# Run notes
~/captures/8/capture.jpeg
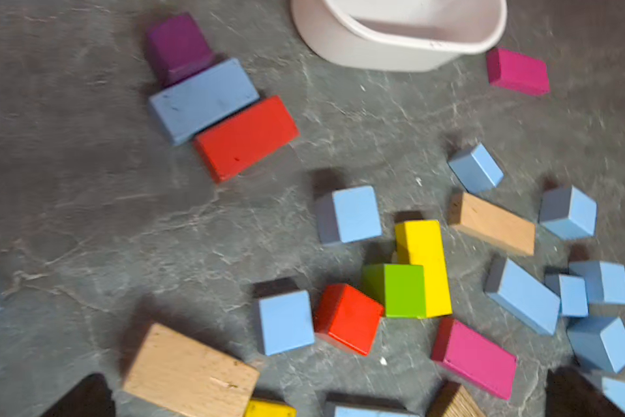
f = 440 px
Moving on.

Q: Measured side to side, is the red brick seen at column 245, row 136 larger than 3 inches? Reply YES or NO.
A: NO
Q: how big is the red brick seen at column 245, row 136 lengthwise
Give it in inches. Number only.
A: 2.5
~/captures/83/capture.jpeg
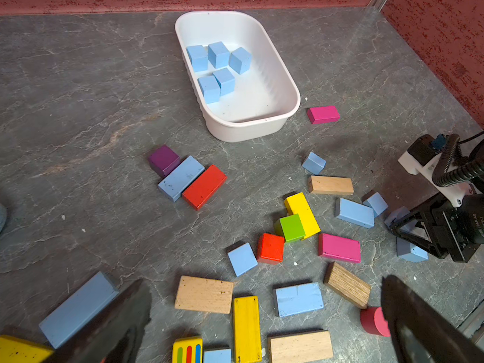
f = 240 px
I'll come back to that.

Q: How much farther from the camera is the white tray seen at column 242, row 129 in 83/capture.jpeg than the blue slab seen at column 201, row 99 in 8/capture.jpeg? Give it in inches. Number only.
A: 3.0
